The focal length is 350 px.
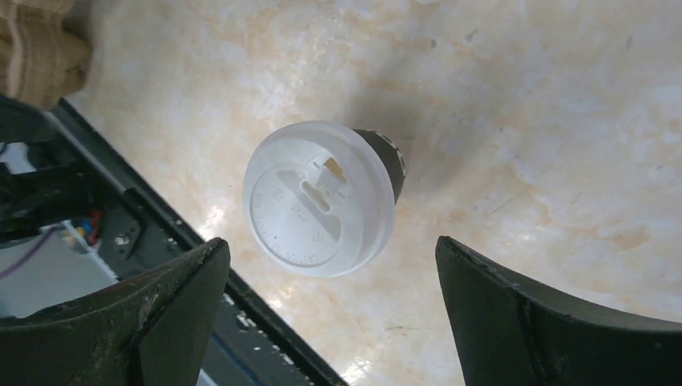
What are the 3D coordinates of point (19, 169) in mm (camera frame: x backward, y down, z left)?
(-465, -35, 435)

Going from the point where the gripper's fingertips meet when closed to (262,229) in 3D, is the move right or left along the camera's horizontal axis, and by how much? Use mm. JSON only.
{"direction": "left", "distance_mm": 41}

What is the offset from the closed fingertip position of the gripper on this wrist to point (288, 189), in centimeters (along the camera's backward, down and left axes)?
(-3.6, -2.4, 2.4)

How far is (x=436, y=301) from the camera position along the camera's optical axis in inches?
11.70

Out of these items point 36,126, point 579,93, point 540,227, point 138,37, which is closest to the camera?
point 36,126

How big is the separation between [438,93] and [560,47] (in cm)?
8.0

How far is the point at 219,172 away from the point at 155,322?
0.28 meters

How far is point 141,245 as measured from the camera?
419 millimetres

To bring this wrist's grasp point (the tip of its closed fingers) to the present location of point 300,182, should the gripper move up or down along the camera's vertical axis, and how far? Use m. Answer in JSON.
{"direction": "up", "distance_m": 0.027}

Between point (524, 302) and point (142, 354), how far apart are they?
0.09m

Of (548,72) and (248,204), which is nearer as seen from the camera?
(248,204)

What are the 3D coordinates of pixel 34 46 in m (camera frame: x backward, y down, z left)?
(-0.313, -0.136, 0.279)

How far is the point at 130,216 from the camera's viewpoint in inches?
15.92

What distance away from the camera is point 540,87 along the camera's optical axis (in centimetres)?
23.1

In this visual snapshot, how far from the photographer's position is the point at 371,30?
10.31 inches

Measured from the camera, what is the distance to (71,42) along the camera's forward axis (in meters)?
0.35

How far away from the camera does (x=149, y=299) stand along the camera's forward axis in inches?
3.38

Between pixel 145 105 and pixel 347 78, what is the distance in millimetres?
231

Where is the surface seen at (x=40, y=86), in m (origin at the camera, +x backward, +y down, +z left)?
(-0.334, -0.106, 0.292)

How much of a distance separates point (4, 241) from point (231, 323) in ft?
0.77

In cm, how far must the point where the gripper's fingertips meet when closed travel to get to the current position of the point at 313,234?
3.8

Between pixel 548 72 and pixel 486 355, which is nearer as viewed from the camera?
pixel 486 355

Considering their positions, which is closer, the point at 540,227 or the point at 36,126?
the point at 36,126

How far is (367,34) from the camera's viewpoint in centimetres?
26.4

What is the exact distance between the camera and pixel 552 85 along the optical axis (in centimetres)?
22.8

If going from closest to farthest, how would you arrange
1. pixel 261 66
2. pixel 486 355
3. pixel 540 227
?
pixel 486 355
pixel 540 227
pixel 261 66
